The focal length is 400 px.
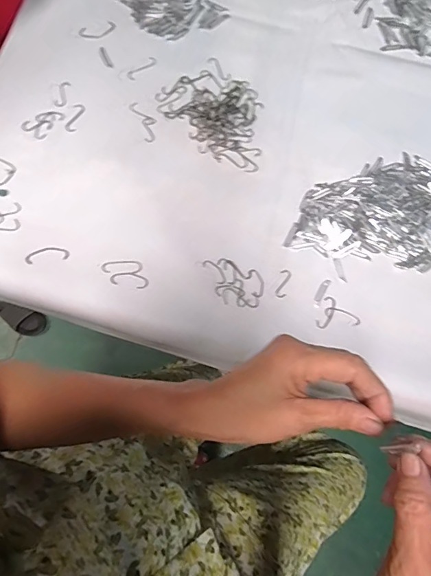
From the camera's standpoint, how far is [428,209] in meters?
0.464

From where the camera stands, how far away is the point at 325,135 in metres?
0.494

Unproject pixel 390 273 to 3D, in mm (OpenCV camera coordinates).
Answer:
(197, -17, 454)

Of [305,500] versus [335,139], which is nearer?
[335,139]

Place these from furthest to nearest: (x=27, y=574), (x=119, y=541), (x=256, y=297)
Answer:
(x=256, y=297), (x=119, y=541), (x=27, y=574)

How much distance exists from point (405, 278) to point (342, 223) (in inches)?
3.68

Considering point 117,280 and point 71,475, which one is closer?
point 71,475

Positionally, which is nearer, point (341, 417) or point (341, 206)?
point (341, 417)

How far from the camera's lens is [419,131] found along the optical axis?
494 mm

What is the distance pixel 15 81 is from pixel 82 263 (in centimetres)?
25.5

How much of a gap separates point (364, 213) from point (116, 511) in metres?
0.399

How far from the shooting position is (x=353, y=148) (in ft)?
1.610

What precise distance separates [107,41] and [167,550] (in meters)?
0.590

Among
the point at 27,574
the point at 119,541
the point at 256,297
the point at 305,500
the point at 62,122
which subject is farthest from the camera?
the point at 305,500

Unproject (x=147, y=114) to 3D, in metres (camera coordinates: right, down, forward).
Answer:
(-0.085, -0.215, 0.500)

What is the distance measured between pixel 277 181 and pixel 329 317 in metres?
0.172

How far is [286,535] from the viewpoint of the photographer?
0.516 metres

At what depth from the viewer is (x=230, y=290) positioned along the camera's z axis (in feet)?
1.482

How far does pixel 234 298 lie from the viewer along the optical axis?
450 millimetres

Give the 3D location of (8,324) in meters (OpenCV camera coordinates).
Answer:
(-0.621, 0.108, 1.208)

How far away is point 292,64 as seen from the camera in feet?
1.680

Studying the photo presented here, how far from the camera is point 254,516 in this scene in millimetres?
504

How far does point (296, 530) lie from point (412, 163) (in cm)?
49.2
